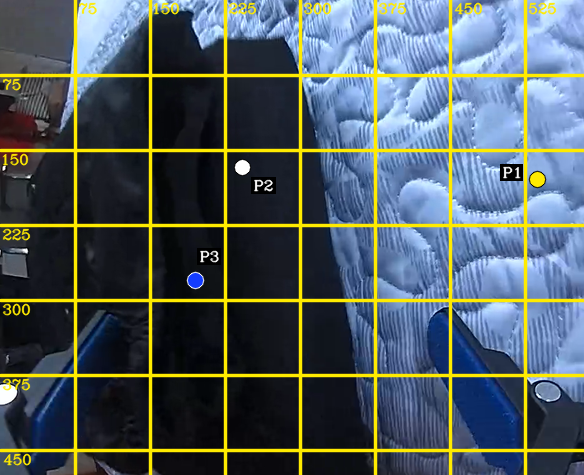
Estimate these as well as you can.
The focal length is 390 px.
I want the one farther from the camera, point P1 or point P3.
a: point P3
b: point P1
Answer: a
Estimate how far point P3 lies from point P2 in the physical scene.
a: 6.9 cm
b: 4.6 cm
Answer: b
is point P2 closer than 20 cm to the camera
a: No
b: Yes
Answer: b
